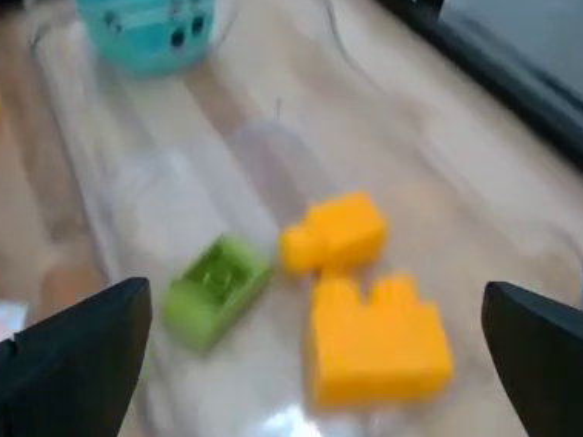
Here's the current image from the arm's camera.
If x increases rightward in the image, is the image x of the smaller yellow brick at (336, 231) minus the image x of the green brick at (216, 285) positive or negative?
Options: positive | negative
positive
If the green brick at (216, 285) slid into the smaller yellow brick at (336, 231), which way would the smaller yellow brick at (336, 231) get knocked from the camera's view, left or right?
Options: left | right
right
